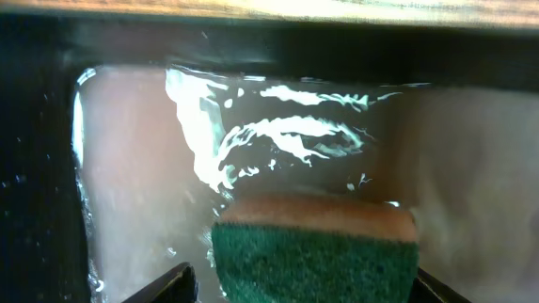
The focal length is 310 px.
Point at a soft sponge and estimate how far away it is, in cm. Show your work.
Location: (313, 273)
Opposite edges: (215, 265), (418, 265)
Size in pixels = 418 - 215 = 203 px
Actual size ≈ 5.5 cm
Distance from the camera = focal length · actual size / size in pixels = 310 · 5.5 / 203 = 8.4 cm
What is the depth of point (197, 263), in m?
0.12
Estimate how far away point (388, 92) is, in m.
0.09
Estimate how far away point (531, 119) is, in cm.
8.6
